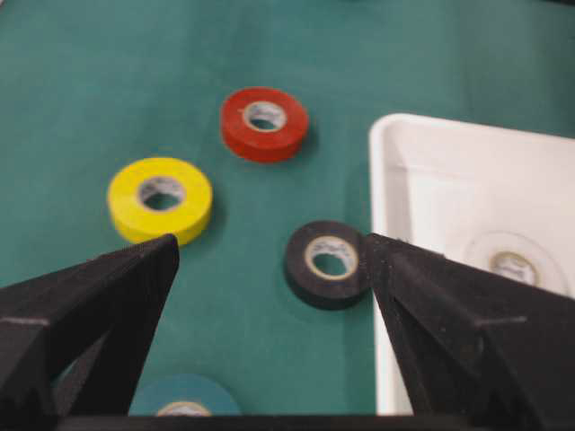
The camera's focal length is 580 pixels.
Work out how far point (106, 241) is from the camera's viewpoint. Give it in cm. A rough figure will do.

42 cm

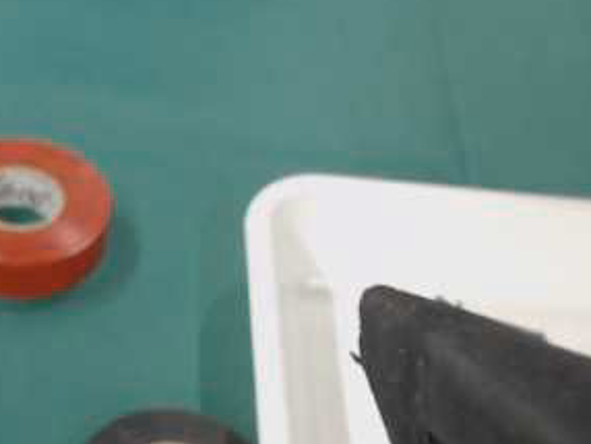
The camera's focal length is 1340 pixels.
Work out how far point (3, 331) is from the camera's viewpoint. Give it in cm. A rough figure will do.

48 cm

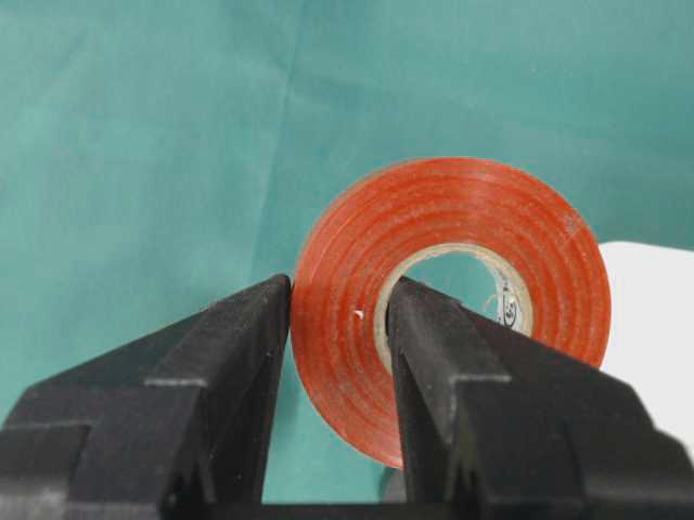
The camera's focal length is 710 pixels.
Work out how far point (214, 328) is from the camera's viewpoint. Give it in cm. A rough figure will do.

11 cm

